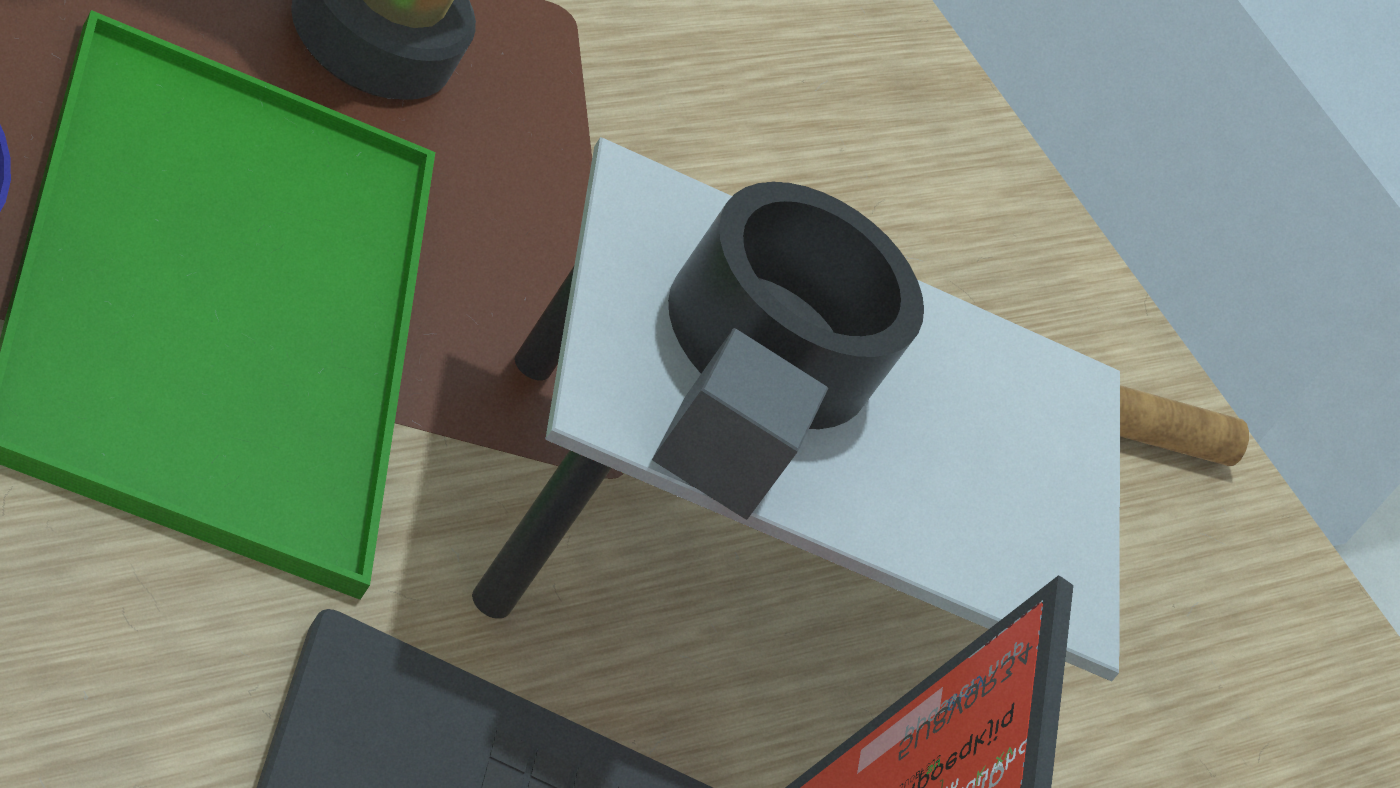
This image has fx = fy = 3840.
**Question:** What depth does the camera see the block at pixel (740,424) at?
[A] 2.6 feet
[B] 5.1 feet
**Answer:** B

**Question:** Which has the larger distance to the camera, the spot at (1154,553) or the spot at (762,367)?
[A] the spot at (762,367)
[B] the spot at (1154,553)
**Answer:** B

**Question:** What distance separates the spot at (871,778) from the camera?
[A] 0.5 feet
[B] 2.4 feet
[C] 1.1 feet
[D] 5.1 feet
**Answer:** D

